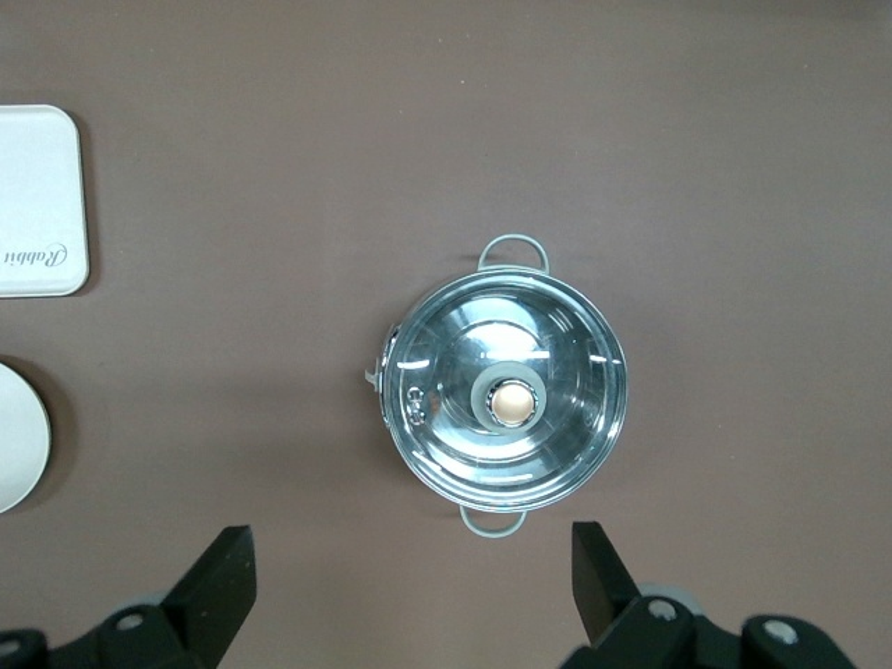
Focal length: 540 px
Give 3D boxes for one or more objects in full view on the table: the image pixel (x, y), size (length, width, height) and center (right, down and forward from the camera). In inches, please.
1. pot with glass lid: [502, 389], [11.2, 10.1, 7.1], [2.7, 3.0, 22.5] in

